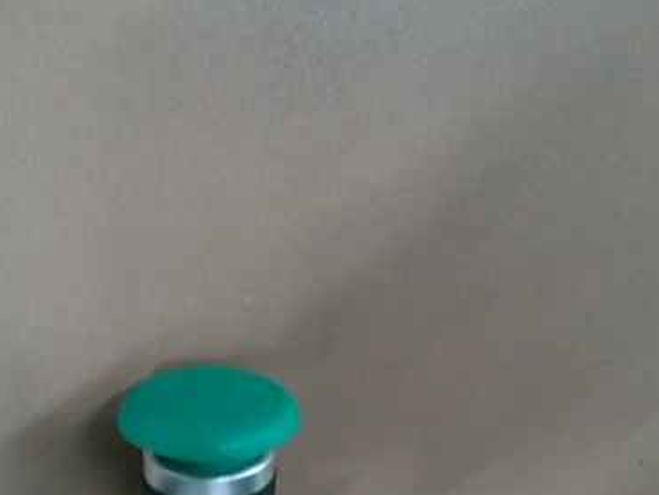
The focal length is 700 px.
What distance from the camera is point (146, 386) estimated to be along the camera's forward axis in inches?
5.85

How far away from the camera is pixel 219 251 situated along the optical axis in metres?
0.159

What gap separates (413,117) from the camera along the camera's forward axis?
0.169m

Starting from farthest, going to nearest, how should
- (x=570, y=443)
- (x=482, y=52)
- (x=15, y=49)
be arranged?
(x=570, y=443) → (x=482, y=52) → (x=15, y=49)

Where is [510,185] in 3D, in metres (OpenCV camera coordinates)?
(0.044, -0.015, 0.178)

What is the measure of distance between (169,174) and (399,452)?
0.091 meters

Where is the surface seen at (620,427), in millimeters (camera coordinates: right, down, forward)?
(80, 50, 198)

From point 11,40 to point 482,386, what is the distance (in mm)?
139

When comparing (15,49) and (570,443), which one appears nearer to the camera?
(15,49)

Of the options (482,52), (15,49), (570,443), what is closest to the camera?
(15,49)

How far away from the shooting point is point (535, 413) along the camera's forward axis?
0.621ft

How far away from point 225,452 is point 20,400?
0.052 metres

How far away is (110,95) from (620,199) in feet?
0.426

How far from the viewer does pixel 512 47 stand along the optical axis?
6.83 inches

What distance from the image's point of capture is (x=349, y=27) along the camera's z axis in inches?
6.35

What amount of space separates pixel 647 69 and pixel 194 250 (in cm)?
12.2

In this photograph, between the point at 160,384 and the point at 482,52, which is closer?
the point at 160,384

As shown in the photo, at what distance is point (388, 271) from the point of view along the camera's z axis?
0.172 meters

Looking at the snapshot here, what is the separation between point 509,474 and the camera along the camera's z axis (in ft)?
0.622

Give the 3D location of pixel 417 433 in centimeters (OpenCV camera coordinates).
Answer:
(2.2, 4.8, 18.0)

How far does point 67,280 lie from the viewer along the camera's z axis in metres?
0.150

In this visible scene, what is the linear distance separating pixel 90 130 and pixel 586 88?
12.0 centimetres

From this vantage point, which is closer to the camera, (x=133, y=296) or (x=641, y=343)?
(x=133, y=296)
